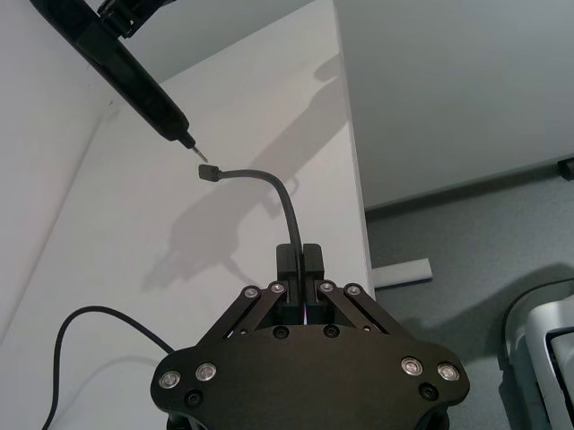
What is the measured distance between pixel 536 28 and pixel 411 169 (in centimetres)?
47.8

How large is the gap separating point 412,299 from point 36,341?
99.8cm

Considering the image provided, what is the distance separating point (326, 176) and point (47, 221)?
54.7 centimetres

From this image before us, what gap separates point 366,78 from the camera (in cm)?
90.3

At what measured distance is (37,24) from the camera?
0.719m

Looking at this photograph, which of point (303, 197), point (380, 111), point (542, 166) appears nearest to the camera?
point (303, 197)

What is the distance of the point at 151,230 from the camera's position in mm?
488

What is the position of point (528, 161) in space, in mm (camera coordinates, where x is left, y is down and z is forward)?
(-779, -176, 1122)

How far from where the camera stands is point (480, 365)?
940 millimetres

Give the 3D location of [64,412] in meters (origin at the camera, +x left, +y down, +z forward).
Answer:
(0.232, 0.205, 0.365)

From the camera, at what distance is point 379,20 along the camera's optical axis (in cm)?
79.0

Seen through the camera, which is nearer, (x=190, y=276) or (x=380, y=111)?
(x=190, y=276)

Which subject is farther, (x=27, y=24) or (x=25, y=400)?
(x=27, y=24)

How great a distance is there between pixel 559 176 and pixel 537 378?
2.390ft

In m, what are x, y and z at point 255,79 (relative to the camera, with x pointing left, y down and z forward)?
(0.051, -0.227, 0.583)

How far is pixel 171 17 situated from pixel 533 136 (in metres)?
1.040

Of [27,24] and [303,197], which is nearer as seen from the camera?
[303,197]

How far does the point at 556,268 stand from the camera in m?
1.008

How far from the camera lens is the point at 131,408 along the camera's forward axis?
337 millimetres

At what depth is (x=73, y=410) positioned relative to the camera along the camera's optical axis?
1.188ft

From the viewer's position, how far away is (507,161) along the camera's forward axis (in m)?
1.124

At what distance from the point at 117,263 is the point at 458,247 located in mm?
1053

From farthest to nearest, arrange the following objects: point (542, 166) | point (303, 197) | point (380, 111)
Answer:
point (542, 166) → point (380, 111) → point (303, 197)
